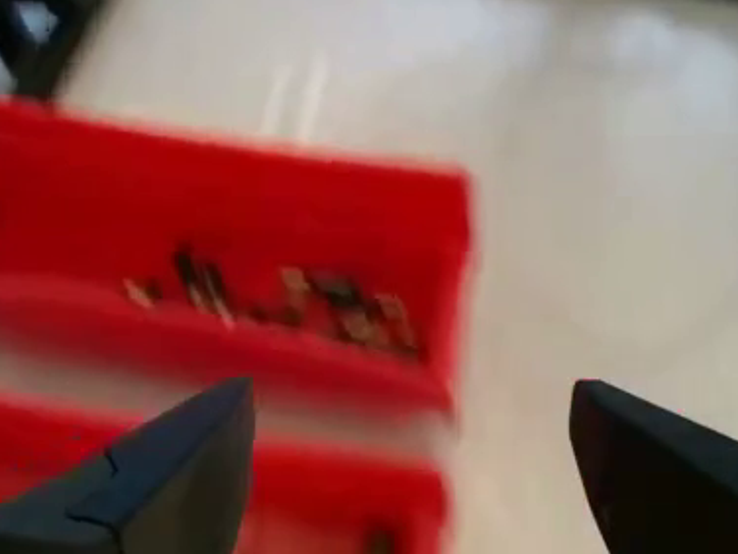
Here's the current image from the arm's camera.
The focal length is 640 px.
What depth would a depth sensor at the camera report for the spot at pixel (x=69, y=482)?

approx. 6.7 centimeters

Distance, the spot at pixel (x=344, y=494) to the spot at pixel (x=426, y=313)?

approx. 12.1 centimeters

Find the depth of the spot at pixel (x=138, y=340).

approx. 28.1 centimeters

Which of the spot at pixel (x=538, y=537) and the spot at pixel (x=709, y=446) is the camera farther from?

the spot at pixel (x=538, y=537)

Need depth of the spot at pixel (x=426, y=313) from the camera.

approx. 35.1 centimeters

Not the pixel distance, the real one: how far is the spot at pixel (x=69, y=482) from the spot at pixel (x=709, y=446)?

approx. 7.5 centimeters

